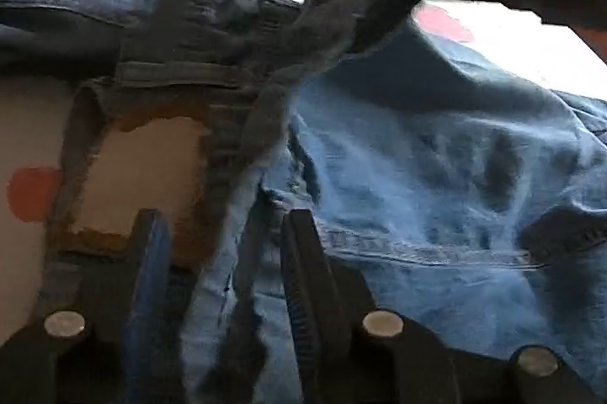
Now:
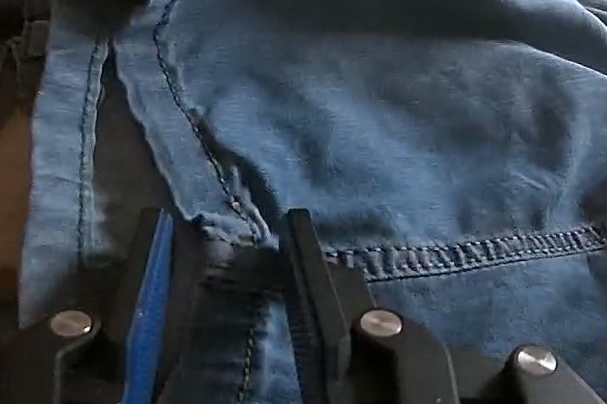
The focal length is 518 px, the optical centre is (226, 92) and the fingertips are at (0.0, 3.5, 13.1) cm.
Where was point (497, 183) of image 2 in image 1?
[457, 215]
